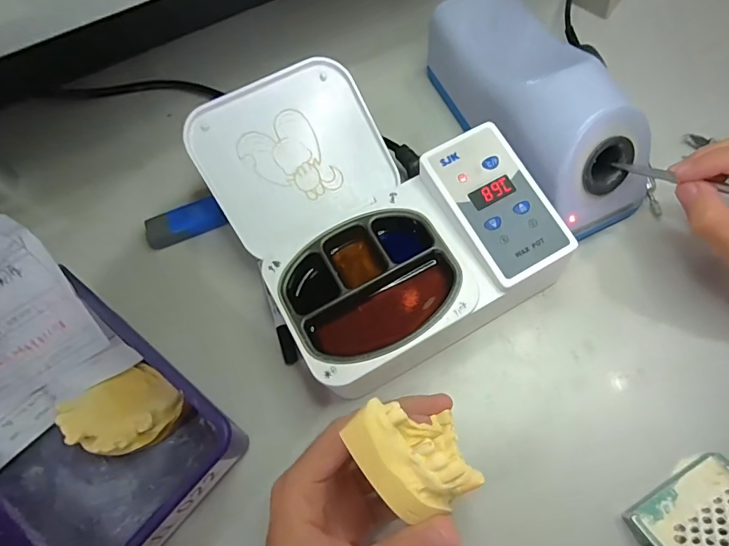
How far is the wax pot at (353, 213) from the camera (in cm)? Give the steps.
Edges: (282, 70), (447, 348)
Actual size ≈ 23.3 cm
Size in the image = sqrt((447 - 282)^2 + (348 - 70)^2) = 323 px
Focal length ≈ 420 px
Depth = focal length * actual size / size in the image = 420 * 23.3 / 323 = 30.3 cm
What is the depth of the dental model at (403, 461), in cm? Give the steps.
Edges: (373, 398), (449, 513)
Actual size ≈ 6.7 cm
Size in the image = sqrt((449 - 373)^2 + (513 - 398)^2) = 138 px
Depth = focal length * actual size / size in the image = 420 * 6.7 / 138 = 20.4 cm
